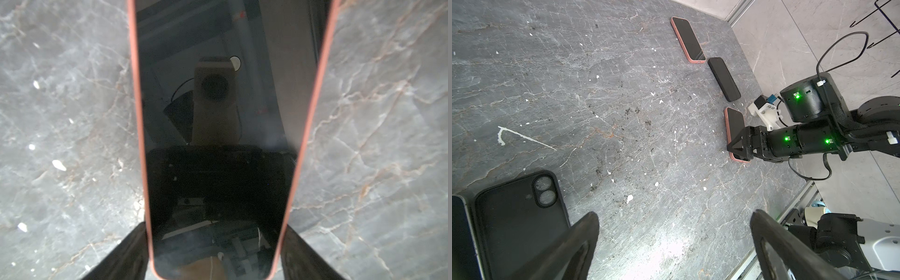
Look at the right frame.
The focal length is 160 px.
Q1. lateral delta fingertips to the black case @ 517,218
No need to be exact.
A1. 19 centimeters to the left.

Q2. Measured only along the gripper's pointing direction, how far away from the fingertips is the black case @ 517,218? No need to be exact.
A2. 6 centimeters.

